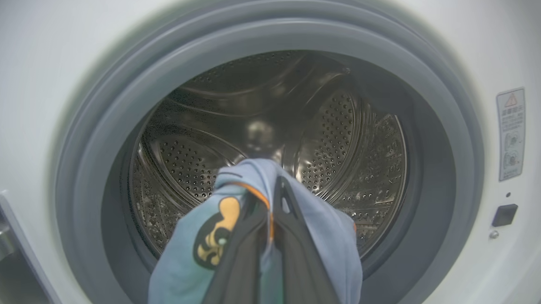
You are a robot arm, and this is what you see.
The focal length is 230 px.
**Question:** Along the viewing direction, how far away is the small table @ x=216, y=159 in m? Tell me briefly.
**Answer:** I can't see the small table here.

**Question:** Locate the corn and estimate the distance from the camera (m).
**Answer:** This photo doesn't show any corn.

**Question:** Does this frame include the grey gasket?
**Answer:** yep

